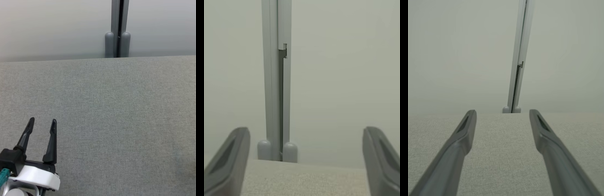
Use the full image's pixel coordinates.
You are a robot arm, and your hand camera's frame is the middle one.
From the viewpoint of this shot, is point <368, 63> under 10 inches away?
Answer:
Nope.
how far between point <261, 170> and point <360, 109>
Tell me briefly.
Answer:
The actual distance between point <261, 170> and point <360, 109> is close to 13.8 inches.
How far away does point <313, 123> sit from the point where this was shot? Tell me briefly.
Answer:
The distance from the camera to point <313, 123> is 28.0 inches.
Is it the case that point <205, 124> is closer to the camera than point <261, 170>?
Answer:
Nope.
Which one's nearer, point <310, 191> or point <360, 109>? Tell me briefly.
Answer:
Of point <310, 191> and point <360, 109>, the shallower in depth is point <310, 191>.
